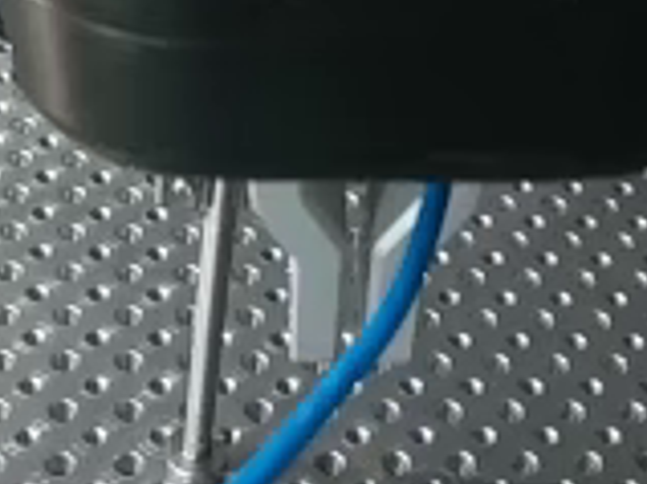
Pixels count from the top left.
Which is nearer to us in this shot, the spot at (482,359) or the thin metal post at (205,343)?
thin metal post at (205,343)

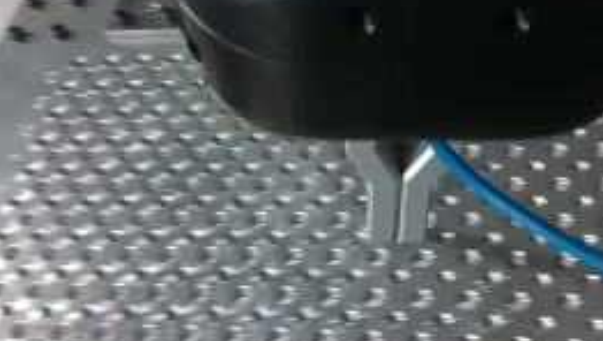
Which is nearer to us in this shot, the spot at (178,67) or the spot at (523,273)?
spot at (523,273)

